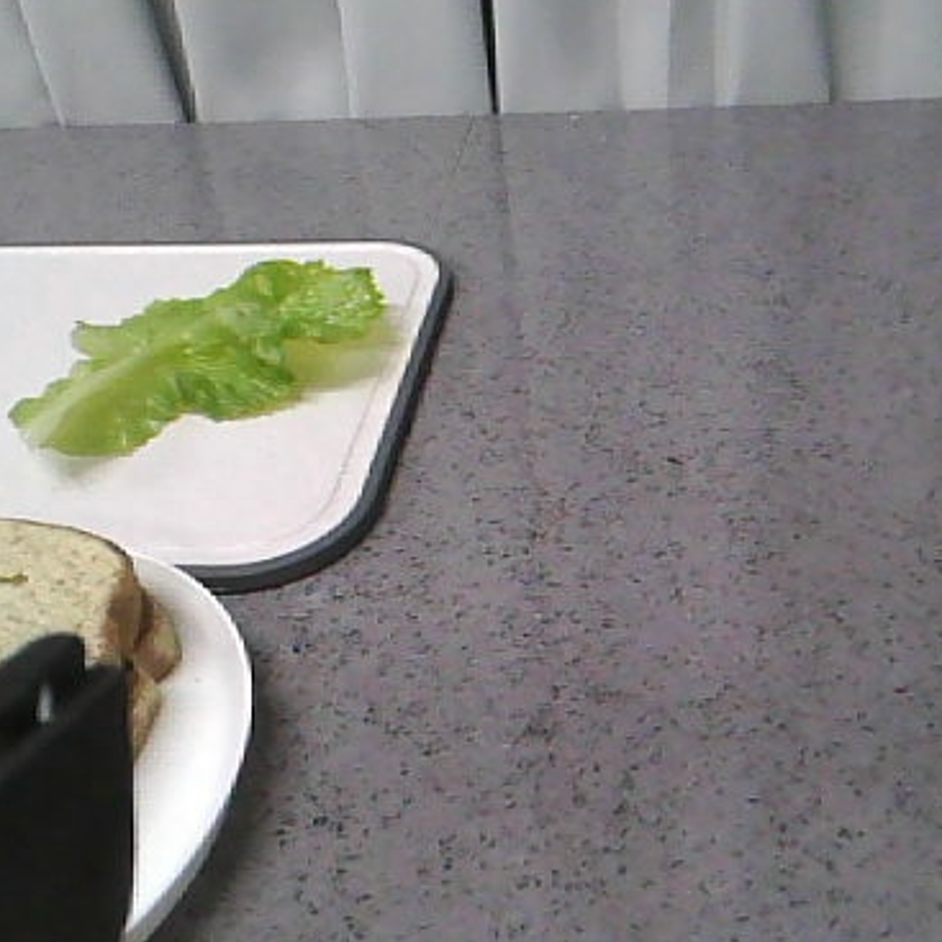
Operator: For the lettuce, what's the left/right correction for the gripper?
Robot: The left/right gap between the gripper fingers and the lettuce measures 132 mm left.
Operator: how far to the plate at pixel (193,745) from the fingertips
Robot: The separation between the fingertips and the plate measures 264 mm.
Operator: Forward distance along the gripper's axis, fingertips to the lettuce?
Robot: The lettuce lies ahead of the gripper tips, along the gripper axis, by 380 mm.
